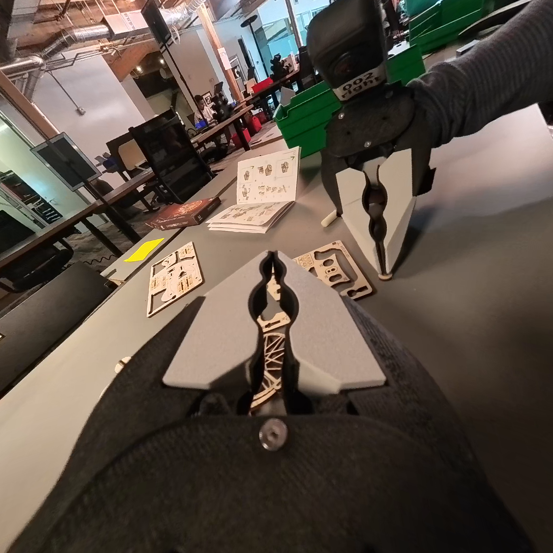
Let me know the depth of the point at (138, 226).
Looks like 381.0 cm.

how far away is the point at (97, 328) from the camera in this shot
Close to 36.3 cm.

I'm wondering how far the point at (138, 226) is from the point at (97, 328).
The distance is about 407.7 cm.

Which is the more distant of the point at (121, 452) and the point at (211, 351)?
Farther: the point at (211, 351)

